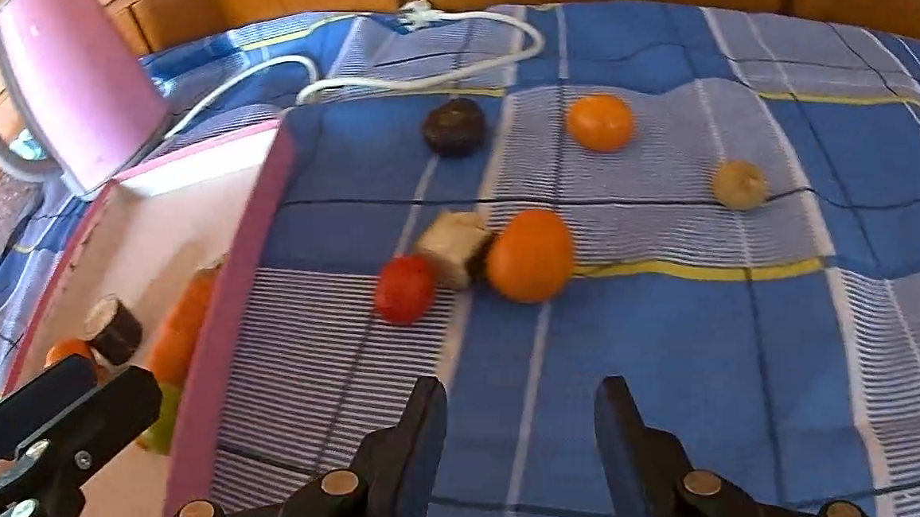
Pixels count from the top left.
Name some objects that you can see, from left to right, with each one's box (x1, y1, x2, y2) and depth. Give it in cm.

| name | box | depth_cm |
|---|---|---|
| orange carrot | [145, 261, 221, 387] | 18.2 |
| white power cable | [164, 1, 545, 141] | 42.7 |
| red tomato | [374, 255, 435, 325] | 20.1 |
| orange fruit | [485, 208, 574, 303] | 19.3 |
| orange fruit | [567, 94, 636, 153] | 26.0 |
| small tan round ball | [711, 160, 769, 211] | 21.9 |

